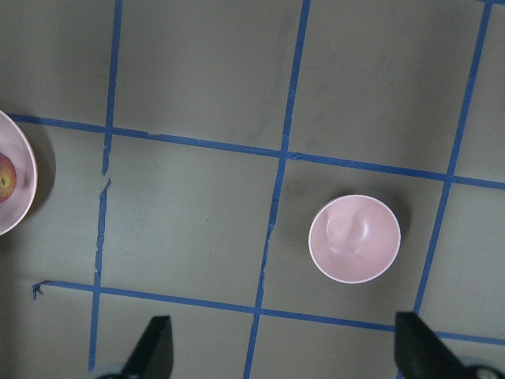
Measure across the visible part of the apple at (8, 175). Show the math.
Physical span ≈ 5.5 cm
Opposite edges: (8, 158), (8, 197)
Apparent span = 197 - 158 = 39 px
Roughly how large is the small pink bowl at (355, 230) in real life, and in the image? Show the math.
Physical span ≈ 11.8 cm
Opposite edges: (308, 239), (400, 239)
Apparent span = 400 - 308 = 92 px
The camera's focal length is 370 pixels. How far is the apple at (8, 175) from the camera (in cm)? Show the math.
Depth = focal length · physical span / apparent span = 370 · 5.5 / 39 = 52.2 cm
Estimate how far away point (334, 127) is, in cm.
50.3
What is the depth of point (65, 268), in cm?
54.9
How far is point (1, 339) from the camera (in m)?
0.574
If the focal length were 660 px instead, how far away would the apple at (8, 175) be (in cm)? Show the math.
Depth = focal length · physical span / apparent span = 660 · 5.5 / 39 = 93.1 cm
